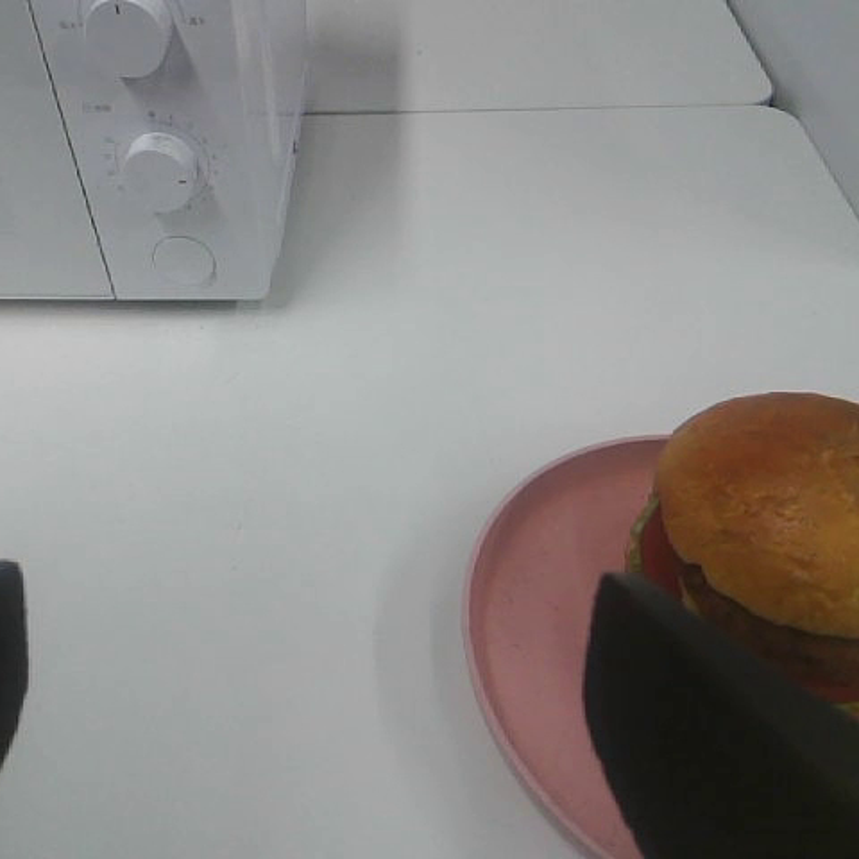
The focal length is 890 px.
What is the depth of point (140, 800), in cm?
33.7
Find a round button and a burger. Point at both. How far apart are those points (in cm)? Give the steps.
Round button: at (181, 258), depth: about 50.9 cm
Burger: at (763, 527), depth: about 26.9 cm
Offset in the image plane: about 24.0 cm
Depth offset = 50.9 - 26.9 = 24.0 cm
Total distance = sqrt(offset in the image plane^2 + depth offset^2) = sqrt(24.0^2 + 24.0^2) = 33.9 cm
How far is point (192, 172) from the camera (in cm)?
45.4
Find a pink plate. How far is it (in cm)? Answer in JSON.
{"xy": [555, 535], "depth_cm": 38.9}
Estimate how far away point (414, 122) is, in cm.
66.6
